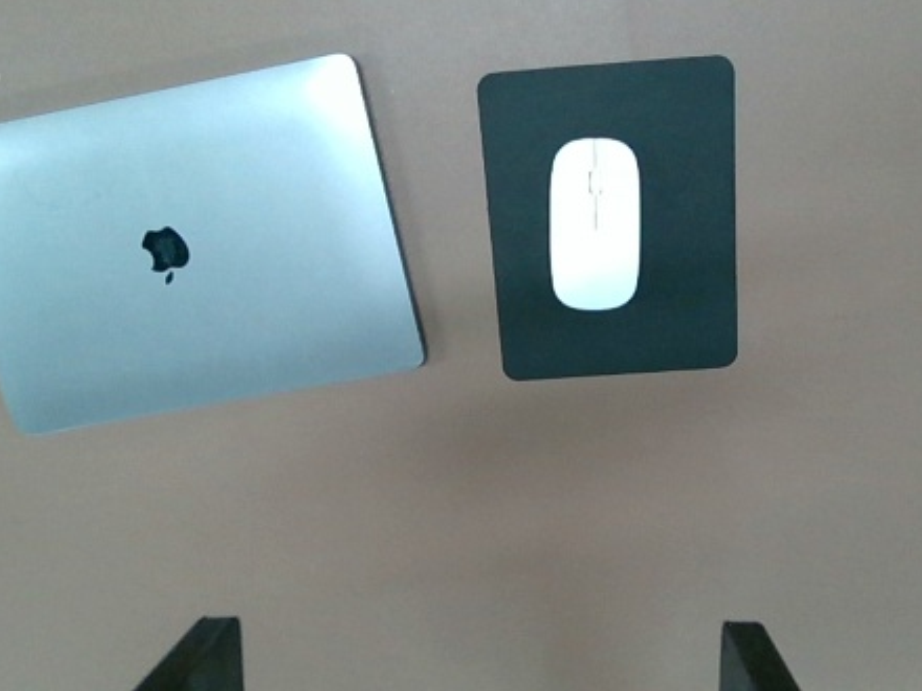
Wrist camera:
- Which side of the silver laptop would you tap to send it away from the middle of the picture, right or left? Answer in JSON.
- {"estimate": "right"}
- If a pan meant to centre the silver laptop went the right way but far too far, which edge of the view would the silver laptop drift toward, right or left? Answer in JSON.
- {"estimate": "right"}
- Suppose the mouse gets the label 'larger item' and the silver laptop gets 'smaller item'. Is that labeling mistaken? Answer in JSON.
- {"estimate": "yes"}
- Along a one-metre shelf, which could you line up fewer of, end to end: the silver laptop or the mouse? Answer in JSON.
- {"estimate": "the silver laptop"}
